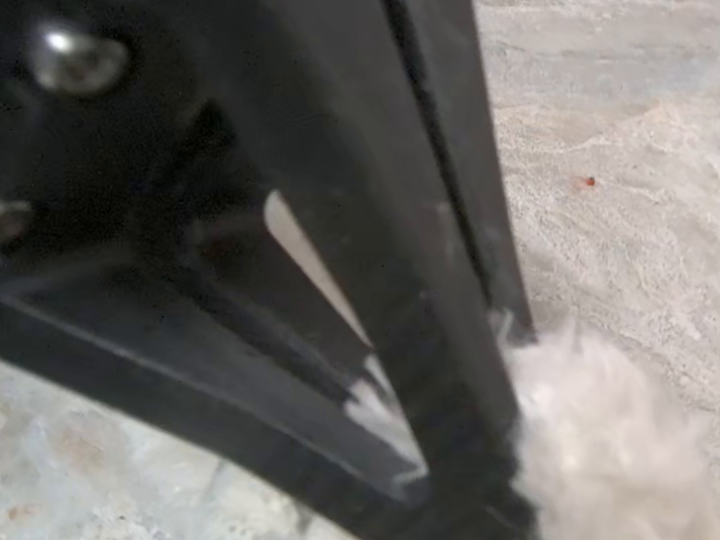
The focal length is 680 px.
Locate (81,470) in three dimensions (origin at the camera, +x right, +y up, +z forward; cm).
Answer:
(-10.1, -7.4, 29.2)

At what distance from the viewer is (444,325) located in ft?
0.212

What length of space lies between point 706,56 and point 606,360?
0.543 meters

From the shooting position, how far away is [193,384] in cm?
8.0

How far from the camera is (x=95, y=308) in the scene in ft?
0.280

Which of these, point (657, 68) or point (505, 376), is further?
point (657, 68)

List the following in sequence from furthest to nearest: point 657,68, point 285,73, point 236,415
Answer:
point 657,68 → point 236,415 → point 285,73

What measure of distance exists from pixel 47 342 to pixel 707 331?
0.320 meters

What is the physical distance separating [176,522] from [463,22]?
23.7cm

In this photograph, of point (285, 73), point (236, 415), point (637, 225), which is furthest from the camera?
point (637, 225)

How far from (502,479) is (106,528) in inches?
9.53

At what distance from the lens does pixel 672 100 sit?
47.2cm

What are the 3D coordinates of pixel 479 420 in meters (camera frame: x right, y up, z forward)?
(0.012, -0.014, 0.066)

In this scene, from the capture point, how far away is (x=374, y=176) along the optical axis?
6.1cm

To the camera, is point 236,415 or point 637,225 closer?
point 236,415

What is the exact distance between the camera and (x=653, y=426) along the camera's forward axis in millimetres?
62

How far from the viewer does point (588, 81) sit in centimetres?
48.7

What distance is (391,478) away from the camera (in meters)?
0.075

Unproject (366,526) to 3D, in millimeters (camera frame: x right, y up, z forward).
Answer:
(1, -27, 77)

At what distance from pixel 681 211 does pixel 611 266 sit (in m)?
0.073

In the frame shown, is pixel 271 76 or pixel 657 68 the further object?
pixel 657 68

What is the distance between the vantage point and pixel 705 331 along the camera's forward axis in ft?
1.061
